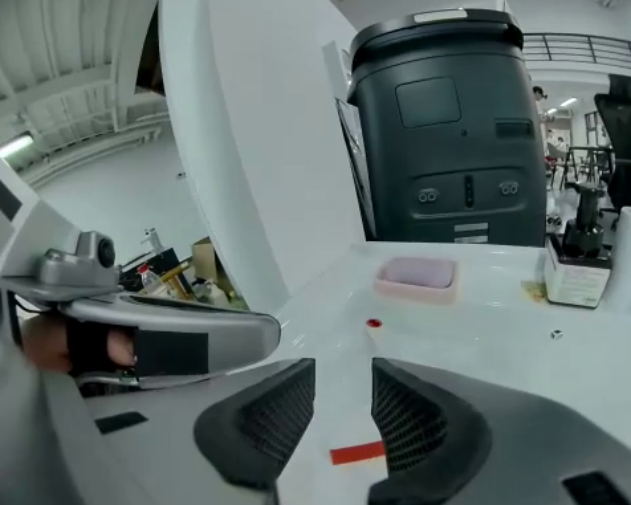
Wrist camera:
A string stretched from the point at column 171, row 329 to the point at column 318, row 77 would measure 45 cm.
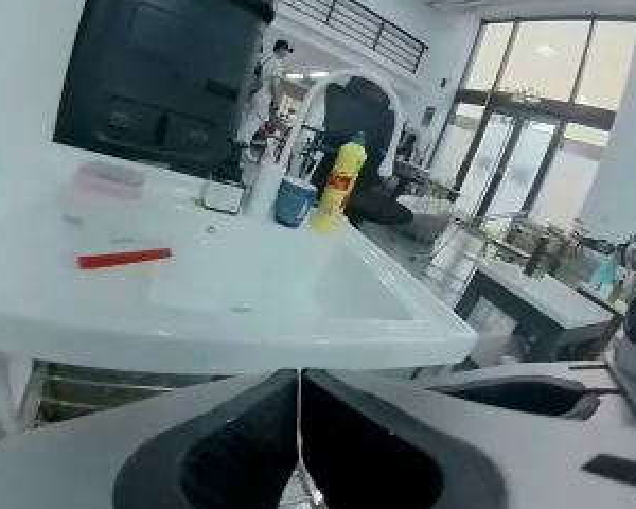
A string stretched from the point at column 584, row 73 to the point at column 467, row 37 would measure 260 cm.
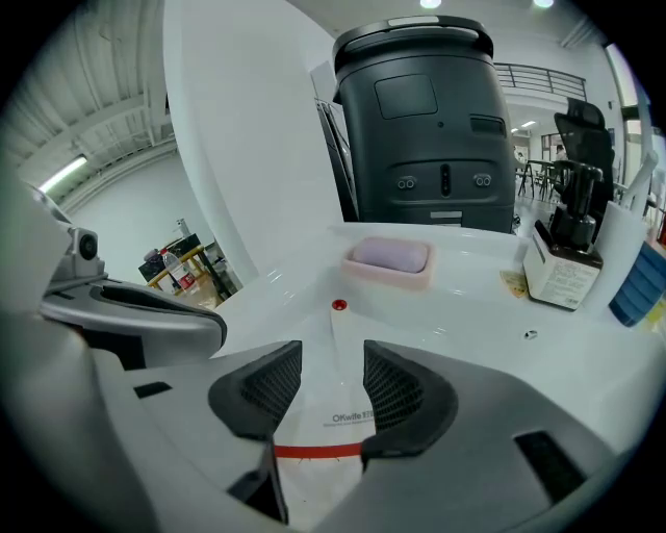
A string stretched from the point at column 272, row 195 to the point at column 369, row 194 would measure 36 cm.
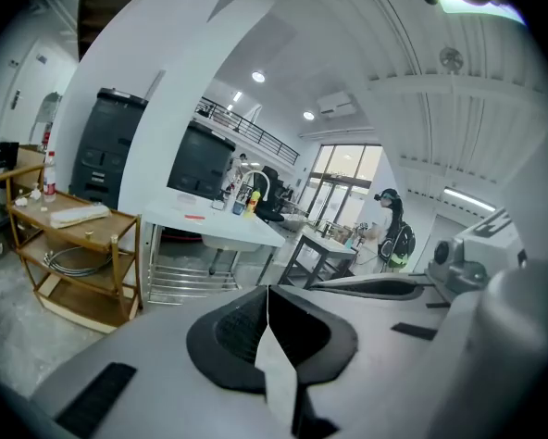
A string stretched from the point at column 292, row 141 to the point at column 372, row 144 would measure 370 cm.
